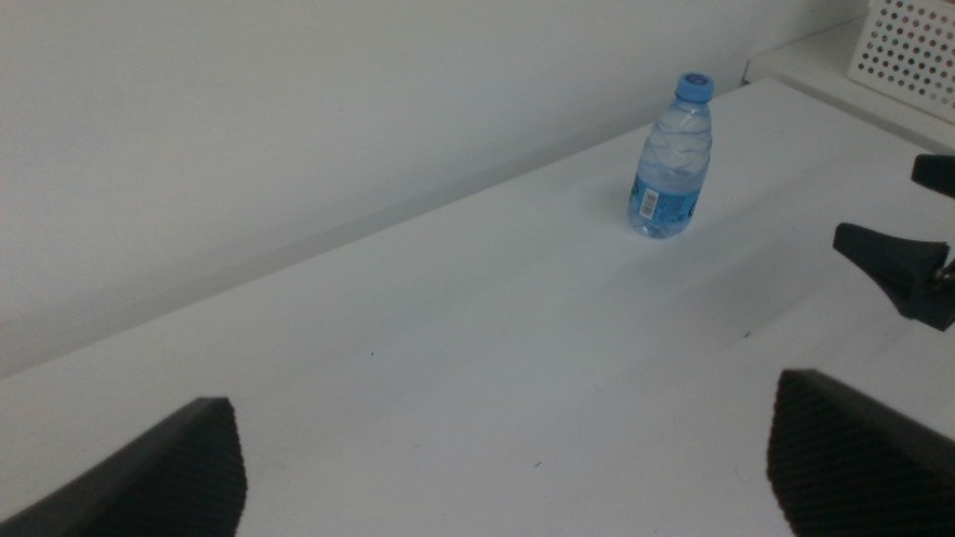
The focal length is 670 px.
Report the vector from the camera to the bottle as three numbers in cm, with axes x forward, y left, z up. 63.5, -17.9, 10.7
